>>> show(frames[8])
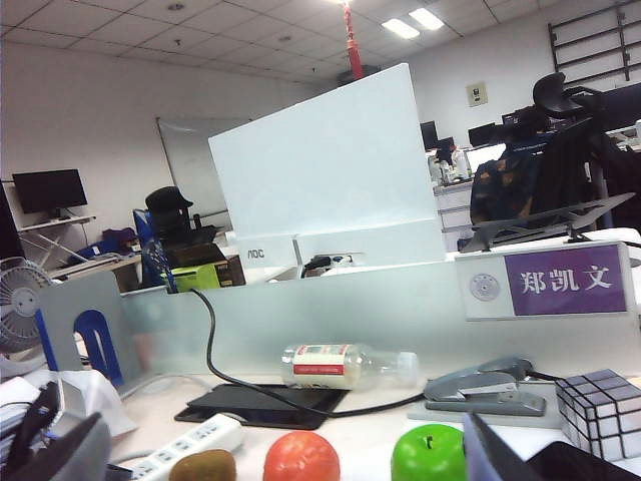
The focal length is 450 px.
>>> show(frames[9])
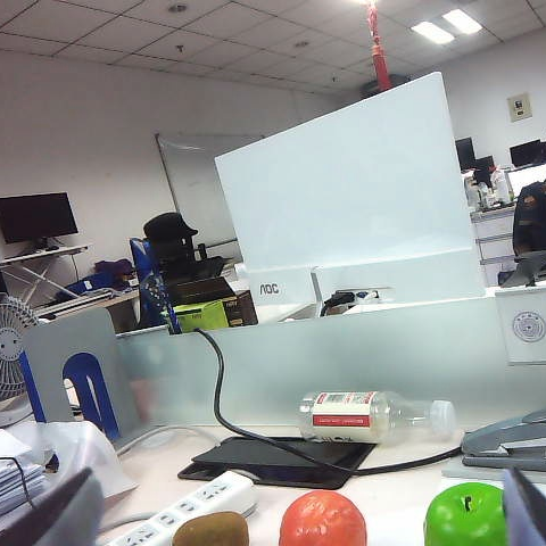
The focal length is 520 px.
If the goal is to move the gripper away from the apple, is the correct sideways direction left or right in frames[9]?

left

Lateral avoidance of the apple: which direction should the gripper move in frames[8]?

left

